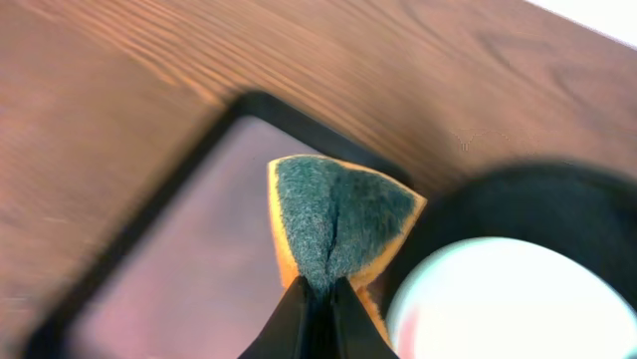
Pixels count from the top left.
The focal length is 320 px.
**Question:** Compare the depth of the spot at pixel (241, 164) and the spot at pixel (468, 53); which is closer to the camera?
**Answer:** The spot at pixel (241, 164).

**Question:** Let me know the depth of the spot at pixel (598, 182).
**Answer:** 12.3 in.

**Question:** How far away does the spot at pixel (162, 78) sit from the point where this was shot?
**Answer:** 13.1 in.

**Question:** How far apart, point to point, are the spot at pixel (162, 78) and the spot at pixel (44, 68)?
**Answer:** 4.7 in.

**Question:** which is deeper the spot at pixel (285, 104) or the spot at pixel (423, 91)
**Answer:** The spot at pixel (423, 91).

